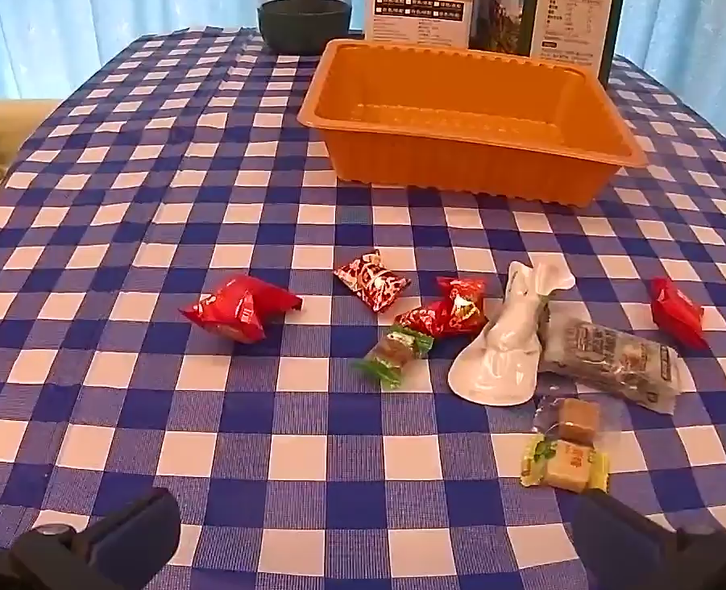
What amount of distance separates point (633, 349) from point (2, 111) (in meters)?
1.32

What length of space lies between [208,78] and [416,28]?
0.26 metres

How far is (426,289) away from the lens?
395 mm

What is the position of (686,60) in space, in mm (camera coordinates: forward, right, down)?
(898, 563, -427)

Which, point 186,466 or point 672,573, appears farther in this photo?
point 186,466

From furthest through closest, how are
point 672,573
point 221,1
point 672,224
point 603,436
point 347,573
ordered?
point 221,1 > point 672,224 > point 603,436 > point 347,573 > point 672,573

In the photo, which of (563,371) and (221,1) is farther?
(221,1)

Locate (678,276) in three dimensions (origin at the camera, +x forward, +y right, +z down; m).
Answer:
(0.420, 0.243, -0.018)

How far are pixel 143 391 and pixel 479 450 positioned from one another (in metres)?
0.19

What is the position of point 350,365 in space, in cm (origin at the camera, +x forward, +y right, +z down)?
(34.0, -0.7, 4.0)

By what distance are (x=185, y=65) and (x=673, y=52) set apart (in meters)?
0.80

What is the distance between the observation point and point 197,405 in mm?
314

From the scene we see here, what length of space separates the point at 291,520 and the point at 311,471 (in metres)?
0.03

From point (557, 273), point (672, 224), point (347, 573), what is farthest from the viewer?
point (672, 224)

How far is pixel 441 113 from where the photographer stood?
1.992ft

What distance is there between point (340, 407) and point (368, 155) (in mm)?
225

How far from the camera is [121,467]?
0.28 metres

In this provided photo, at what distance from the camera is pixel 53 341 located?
1.129 ft

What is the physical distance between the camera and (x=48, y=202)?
0.47m

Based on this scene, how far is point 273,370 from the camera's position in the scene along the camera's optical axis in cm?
33.5

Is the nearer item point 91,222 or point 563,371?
point 563,371

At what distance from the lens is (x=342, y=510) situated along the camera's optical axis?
0.881 feet

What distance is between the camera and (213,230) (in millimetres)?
437
